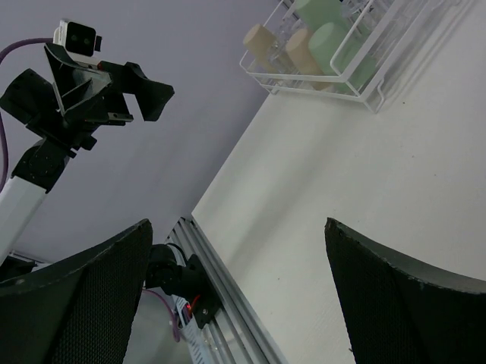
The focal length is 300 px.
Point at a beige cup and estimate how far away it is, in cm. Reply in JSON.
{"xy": [259, 39], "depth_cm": 69.6}
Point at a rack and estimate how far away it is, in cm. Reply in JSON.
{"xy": [400, 24], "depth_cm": 52.1}
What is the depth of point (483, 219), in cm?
31.8
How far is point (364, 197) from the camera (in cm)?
45.1
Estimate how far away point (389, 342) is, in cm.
8.4
